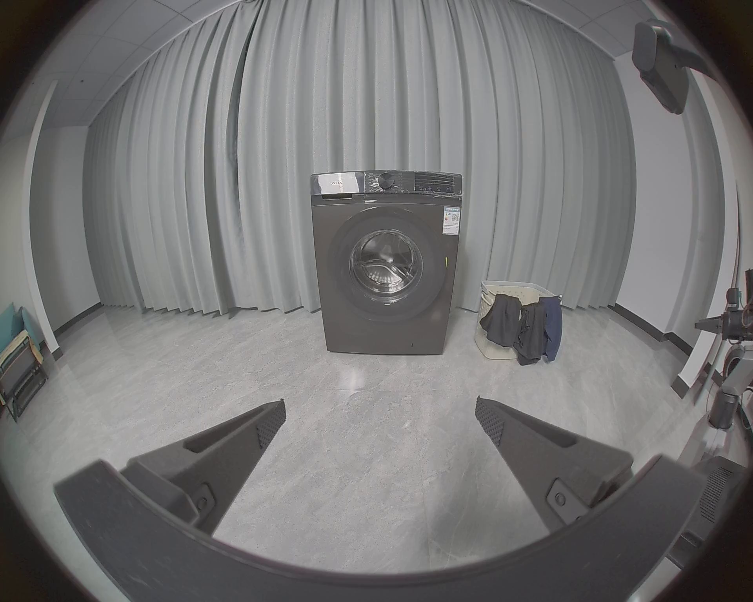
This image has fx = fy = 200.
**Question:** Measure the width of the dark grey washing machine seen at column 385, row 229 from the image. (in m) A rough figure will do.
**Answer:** 0.58 m

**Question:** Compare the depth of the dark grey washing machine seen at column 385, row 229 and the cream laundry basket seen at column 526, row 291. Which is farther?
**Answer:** the cream laundry basket

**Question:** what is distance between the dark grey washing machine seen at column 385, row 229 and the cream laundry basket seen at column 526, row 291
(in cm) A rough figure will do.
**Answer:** 90 cm

